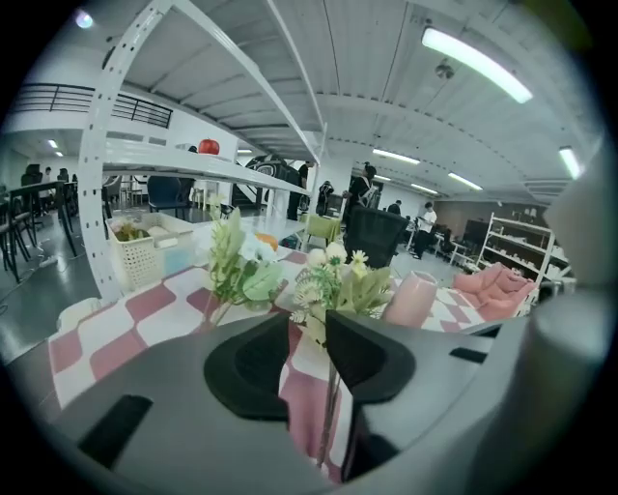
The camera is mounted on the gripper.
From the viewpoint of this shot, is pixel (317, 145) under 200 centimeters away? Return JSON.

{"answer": false}

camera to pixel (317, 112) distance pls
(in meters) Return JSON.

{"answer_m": 1.180}

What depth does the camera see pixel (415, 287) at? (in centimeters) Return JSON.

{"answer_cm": 14.4}

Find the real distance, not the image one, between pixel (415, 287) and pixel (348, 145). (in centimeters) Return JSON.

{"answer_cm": 485.6}

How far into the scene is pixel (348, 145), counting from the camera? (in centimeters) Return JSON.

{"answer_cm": 381.7}

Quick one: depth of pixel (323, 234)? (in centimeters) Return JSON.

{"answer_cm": 252.0}

